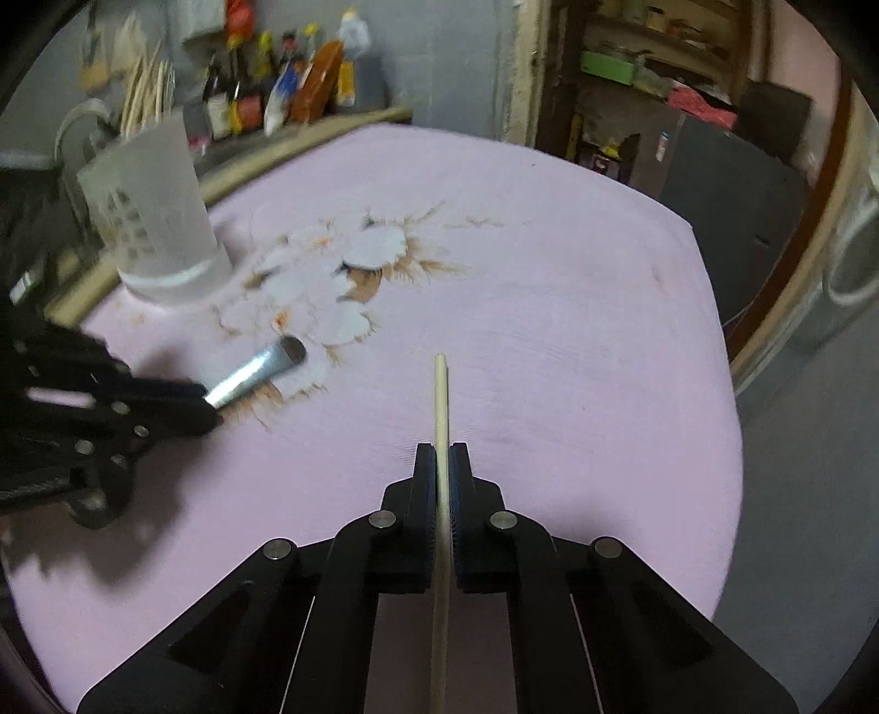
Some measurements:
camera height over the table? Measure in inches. 4.9
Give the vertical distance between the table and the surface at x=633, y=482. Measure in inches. 0.0
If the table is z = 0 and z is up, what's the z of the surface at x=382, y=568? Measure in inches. 1.7
